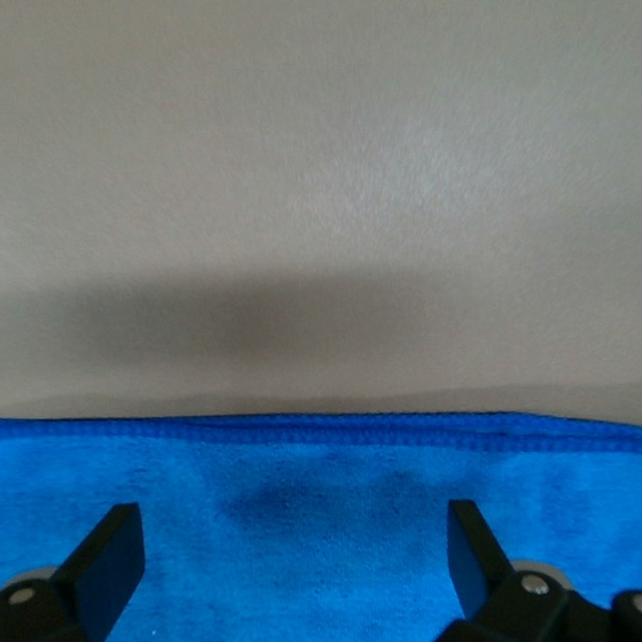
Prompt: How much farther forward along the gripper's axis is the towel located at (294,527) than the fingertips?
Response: about 0.012 metres

